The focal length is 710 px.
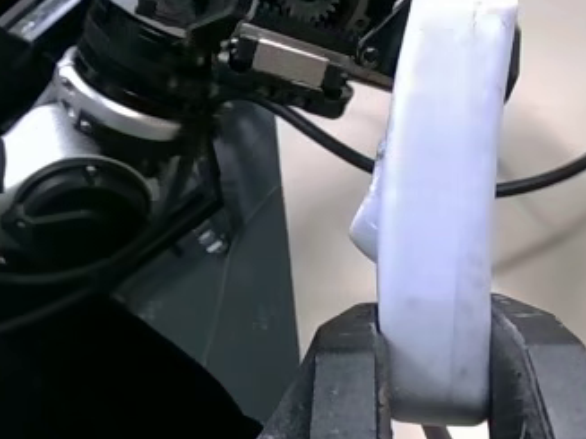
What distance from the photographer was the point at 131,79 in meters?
0.299

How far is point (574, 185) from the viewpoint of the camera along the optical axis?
291mm

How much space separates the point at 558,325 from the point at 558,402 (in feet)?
0.050

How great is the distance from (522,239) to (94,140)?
0.625ft

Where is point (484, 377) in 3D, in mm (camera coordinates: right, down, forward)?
(23, 19, 82)

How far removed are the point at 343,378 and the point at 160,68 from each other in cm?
23.9

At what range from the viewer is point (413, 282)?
8.5cm

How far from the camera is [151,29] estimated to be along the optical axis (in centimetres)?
28.3

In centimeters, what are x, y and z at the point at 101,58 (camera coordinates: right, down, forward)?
(-7.7, -6.5, 29.8)

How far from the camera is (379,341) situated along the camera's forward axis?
0.083m

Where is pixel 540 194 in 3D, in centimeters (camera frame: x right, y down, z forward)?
(10.7, -1.1, 30.0)

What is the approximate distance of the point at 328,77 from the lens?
0.627 ft

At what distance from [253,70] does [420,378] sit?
0.404ft

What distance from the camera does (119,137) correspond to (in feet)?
1.038

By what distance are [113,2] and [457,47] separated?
0.220 meters

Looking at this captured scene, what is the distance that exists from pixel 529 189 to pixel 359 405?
9.95 inches

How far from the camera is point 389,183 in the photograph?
0.295 ft

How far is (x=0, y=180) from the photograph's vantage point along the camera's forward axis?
333 mm
